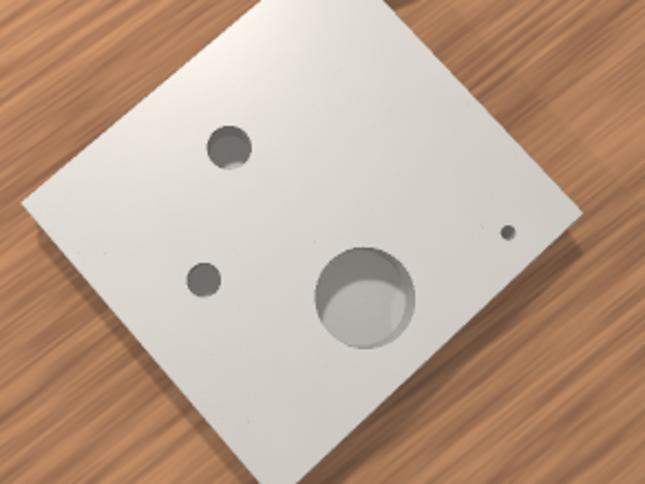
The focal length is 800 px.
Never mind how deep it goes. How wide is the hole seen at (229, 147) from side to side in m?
0.02 m
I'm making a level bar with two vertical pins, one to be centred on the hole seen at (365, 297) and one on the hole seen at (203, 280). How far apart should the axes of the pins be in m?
0.06 m
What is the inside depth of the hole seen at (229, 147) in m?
0.02 m
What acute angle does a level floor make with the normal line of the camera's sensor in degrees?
83 deg
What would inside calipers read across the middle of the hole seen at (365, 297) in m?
0.04 m
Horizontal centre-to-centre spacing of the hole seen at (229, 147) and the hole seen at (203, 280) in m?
0.05 m
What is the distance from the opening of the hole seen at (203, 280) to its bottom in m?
0.02 m
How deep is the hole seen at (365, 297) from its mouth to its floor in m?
0.02 m
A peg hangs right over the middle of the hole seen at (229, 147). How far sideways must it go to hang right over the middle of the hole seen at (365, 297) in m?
0.08 m
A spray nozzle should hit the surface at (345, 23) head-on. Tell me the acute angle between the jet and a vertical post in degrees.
0 deg
